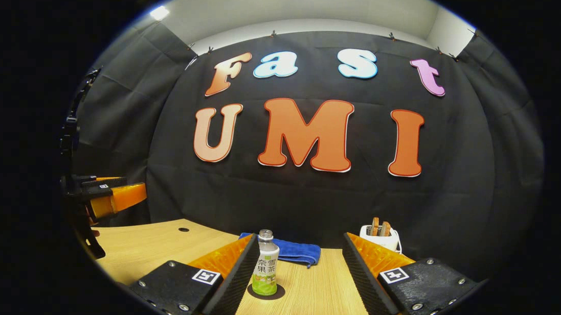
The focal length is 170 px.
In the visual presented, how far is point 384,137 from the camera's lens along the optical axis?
1.390ft

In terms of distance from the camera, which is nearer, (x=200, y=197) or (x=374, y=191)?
(x=374, y=191)

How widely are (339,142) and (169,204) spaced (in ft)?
2.747

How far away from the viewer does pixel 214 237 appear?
0.485m

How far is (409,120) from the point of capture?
15.88 inches

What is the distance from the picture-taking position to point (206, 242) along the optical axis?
1.424 ft

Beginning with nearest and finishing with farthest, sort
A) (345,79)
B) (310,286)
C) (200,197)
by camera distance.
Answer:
(310,286), (345,79), (200,197)

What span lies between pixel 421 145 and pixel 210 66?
1061mm

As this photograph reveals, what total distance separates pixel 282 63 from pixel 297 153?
0.466 meters

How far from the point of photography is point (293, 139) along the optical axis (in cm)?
49.8

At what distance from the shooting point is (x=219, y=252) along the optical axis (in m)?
0.097

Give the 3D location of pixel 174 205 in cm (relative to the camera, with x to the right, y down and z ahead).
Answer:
(-52.8, 25.4, 64.3)

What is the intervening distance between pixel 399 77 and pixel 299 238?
2.559 ft

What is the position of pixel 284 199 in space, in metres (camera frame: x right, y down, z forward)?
(0.011, 0.148, 0.490)

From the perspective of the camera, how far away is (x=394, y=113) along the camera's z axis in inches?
16.65

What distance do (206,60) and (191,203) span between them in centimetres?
90.2

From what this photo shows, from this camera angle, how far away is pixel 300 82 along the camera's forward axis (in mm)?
540

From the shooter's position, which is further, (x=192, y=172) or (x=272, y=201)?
(x=192, y=172)

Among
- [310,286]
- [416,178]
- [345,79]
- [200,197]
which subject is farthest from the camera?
[200,197]

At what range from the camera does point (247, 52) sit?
671 mm

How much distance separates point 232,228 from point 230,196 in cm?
14.5

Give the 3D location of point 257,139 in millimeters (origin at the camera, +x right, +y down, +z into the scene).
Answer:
(-76, -70, 540)

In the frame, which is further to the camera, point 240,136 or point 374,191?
point 240,136
